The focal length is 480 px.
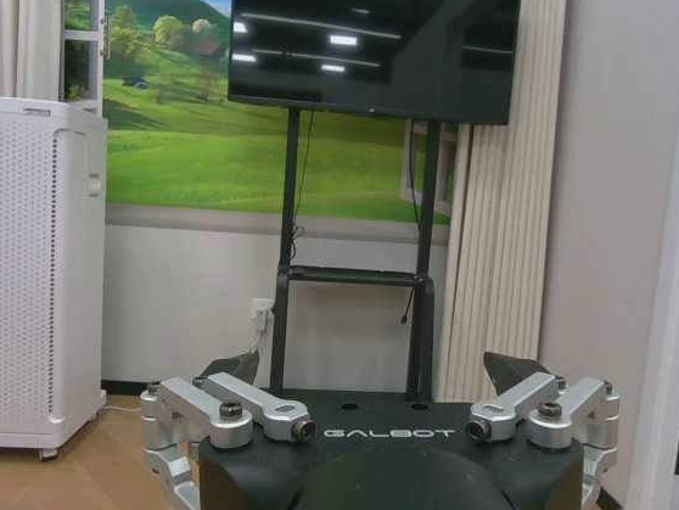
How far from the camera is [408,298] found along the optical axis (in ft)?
6.365

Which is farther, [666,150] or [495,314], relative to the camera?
[495,314]

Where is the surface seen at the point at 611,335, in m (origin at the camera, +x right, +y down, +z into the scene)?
(0.828, 0.245, 1.428)

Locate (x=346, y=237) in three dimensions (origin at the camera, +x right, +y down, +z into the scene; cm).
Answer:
(2.7, -6.8, 191.1)

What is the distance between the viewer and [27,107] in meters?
1.315

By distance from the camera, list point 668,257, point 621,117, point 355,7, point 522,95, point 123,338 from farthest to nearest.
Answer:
point 123,338, point 522,95, point 355,7, point 621,117, point 668,257

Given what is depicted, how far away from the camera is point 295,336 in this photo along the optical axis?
194.8 cm

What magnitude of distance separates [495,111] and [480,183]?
0.856 feet

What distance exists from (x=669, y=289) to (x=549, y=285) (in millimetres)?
641

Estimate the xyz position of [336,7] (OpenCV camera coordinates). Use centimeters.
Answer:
(-1.0, -81.8, 156.3)

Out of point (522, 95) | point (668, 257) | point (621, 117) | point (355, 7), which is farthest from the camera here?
point (522, 95)

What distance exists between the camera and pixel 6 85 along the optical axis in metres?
1.654

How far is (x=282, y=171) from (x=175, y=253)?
537mm

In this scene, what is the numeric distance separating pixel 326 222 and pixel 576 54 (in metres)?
1.106

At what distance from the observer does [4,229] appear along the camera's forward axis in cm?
135.1

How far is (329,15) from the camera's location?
5.132ft

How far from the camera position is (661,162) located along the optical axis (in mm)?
1258

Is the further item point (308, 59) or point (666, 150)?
point (308, 59)

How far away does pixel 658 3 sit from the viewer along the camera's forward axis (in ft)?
4.264

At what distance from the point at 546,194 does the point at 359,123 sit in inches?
29.87

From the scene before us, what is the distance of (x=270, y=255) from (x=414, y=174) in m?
0.655

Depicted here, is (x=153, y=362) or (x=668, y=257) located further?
(x=153, y=362)

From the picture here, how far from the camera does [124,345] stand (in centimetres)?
194.0
